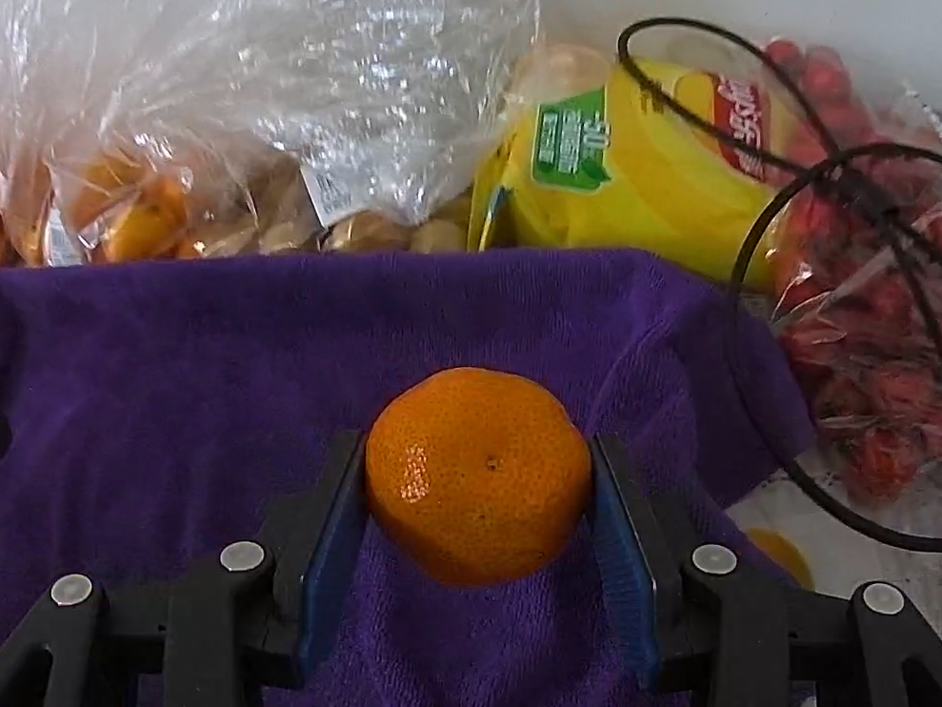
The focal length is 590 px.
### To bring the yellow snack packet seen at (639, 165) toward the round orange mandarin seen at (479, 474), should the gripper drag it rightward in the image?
no

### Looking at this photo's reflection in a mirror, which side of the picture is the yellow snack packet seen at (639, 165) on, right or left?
left

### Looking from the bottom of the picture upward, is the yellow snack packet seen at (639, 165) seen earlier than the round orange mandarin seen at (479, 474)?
no

